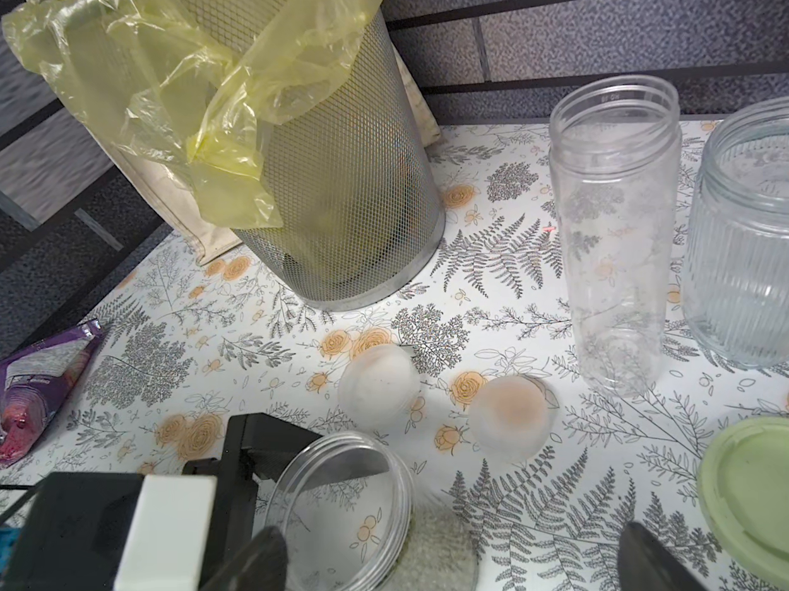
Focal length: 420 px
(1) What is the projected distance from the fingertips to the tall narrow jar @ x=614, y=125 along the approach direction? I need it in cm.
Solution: 13.9 centimeters
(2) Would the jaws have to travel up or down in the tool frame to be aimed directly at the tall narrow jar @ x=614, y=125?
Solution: up
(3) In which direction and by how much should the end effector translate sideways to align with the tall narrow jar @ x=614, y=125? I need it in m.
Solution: right by 0.073 meters
